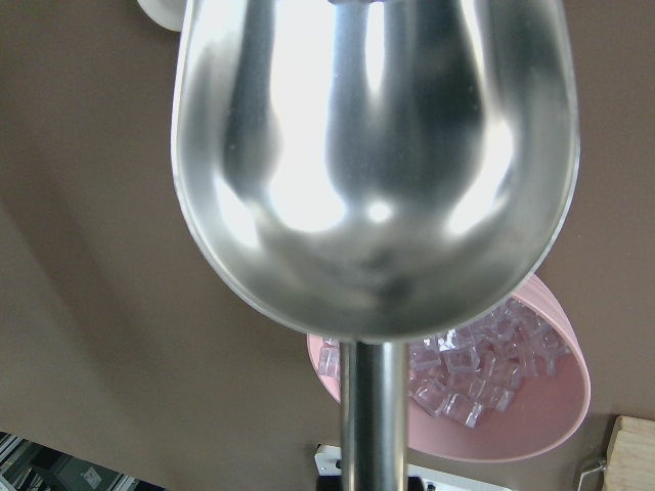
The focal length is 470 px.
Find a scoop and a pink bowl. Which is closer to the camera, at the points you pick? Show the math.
Scoop: pixel (376, 153), depth ≈ 13.7 cm
Pink bowl: pixel (549, 408), depth ≈ 35.1 cm
Comparison: 13.7 < 35.1
Answer: scoop
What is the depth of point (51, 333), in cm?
73.7
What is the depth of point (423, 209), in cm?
13.7
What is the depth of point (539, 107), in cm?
13.5
